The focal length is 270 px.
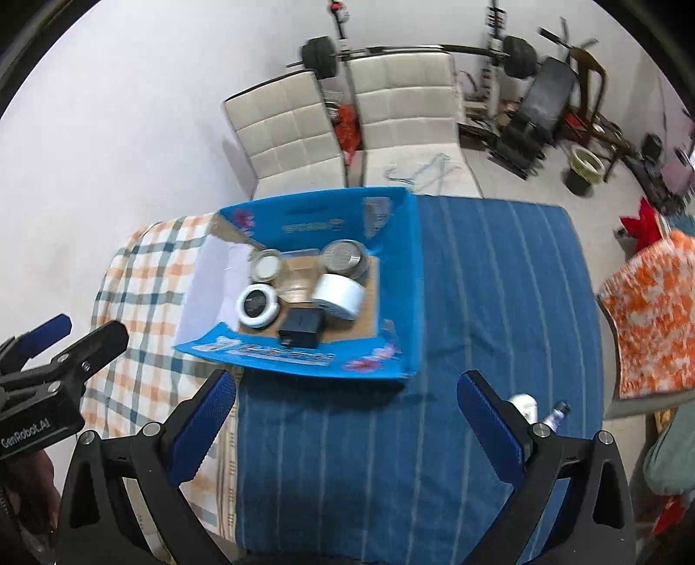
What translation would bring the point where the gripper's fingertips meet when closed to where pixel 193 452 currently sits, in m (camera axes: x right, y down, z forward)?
(-0.051, 0.016, -0.061)

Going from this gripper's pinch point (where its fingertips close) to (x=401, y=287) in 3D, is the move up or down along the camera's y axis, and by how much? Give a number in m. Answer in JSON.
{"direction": "up", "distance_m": 0.047}

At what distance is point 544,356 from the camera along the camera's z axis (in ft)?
1.002

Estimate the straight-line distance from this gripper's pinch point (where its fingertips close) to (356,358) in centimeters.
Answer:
20.8

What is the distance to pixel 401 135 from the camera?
36.28 inches

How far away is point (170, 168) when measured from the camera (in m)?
0.755

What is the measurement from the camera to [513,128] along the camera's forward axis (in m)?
1.102

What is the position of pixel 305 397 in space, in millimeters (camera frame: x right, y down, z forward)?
(-54, 148, 367)

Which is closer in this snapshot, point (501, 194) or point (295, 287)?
point (295, 287)

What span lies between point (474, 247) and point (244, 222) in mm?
400

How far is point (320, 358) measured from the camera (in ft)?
1.110

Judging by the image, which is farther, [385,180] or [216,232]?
[385,180]

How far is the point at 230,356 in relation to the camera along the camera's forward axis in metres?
0.320

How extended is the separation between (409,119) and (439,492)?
112.9 cm

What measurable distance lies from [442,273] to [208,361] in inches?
16.78

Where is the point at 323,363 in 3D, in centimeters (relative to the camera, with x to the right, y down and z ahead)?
(-2.2, 8.1, 31.3)

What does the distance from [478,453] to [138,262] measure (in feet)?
2.836

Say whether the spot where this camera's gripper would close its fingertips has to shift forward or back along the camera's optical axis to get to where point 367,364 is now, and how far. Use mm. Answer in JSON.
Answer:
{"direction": "forward", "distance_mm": 178}

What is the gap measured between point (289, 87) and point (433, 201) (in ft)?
2.534

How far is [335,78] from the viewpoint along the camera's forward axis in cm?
136.5

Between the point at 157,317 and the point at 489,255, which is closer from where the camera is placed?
the point at 489,255

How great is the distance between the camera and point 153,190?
70.2 centimetres

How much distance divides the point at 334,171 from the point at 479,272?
31.49 inches

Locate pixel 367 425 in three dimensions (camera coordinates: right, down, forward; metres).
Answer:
(0.035, 0.177, 0.333)

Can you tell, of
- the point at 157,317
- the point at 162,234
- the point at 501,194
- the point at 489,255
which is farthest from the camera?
the point at 501,194

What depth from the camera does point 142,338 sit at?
0.495 metres

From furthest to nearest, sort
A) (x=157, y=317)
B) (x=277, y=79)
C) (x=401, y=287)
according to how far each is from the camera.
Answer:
(x=277, y=79) > (x=157, y=317) > (x=401, y=287)
